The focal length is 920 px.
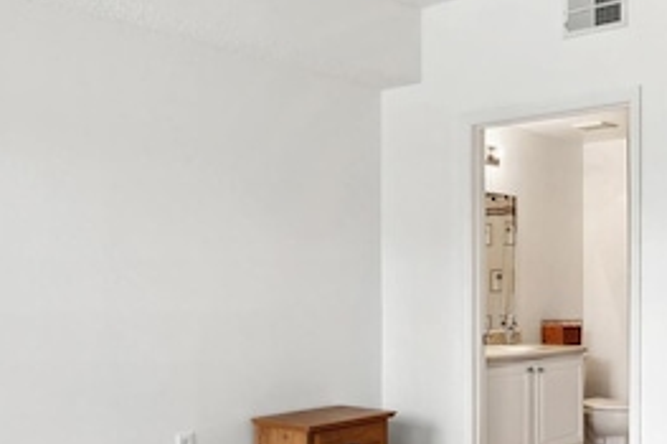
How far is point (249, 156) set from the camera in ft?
15.0

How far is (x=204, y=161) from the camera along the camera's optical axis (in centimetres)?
438

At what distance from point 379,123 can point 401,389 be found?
1.49 meters

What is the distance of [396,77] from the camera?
499 centimetres

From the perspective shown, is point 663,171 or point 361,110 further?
point 361,110

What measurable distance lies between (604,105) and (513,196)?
93.6 inches

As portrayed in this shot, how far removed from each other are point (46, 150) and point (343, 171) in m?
1.62

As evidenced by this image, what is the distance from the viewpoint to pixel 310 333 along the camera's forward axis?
4783 mm

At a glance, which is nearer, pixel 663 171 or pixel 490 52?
pixel 663 171

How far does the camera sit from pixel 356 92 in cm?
510

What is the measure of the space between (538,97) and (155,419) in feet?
7.62

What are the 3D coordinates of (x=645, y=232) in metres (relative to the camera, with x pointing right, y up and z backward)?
(1.41, -0.04, -4.02)

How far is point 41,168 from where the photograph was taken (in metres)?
3.86

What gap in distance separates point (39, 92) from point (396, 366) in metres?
2.31

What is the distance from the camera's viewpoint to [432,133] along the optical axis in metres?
4.99

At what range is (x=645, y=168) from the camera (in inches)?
159

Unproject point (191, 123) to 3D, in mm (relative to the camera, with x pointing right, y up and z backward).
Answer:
(-614, 433, -4349)

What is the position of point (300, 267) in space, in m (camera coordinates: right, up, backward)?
(-0.15, -0.24, -4.75)

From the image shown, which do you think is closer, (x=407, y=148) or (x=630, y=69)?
(x=630, y=69)

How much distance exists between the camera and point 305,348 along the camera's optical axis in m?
4.75

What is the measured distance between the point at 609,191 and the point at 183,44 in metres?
3.80
